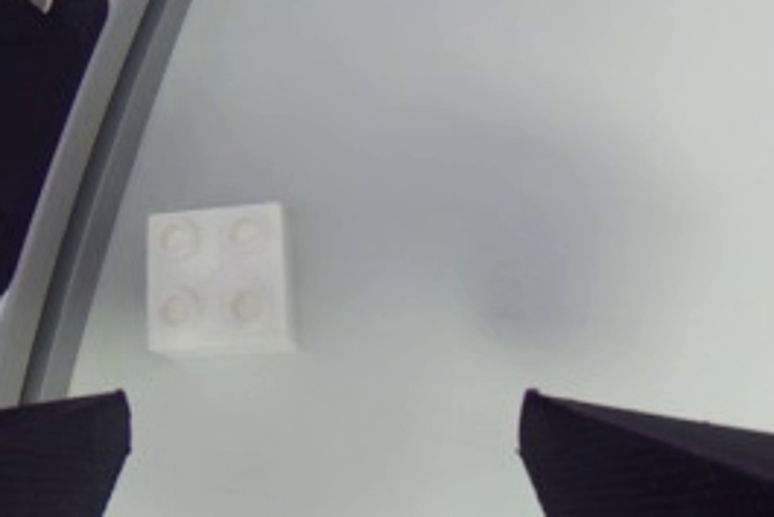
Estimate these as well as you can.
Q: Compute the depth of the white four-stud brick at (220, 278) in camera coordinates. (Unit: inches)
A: 5.7
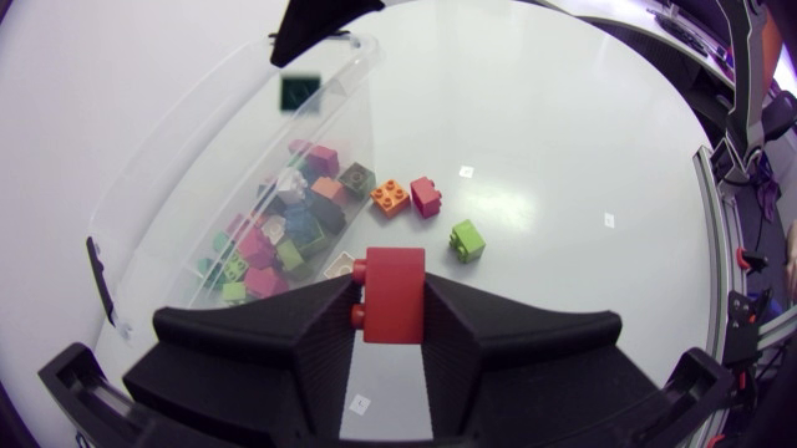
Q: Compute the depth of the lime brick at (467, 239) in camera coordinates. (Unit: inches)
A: 10.0
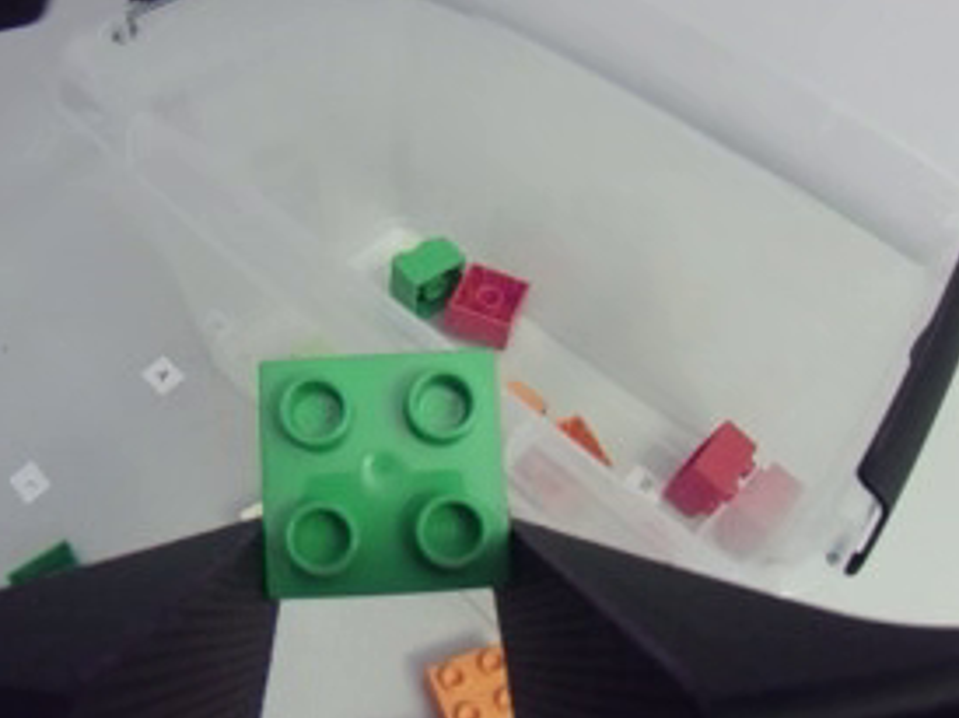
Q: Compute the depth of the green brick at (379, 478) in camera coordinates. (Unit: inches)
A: 3.8
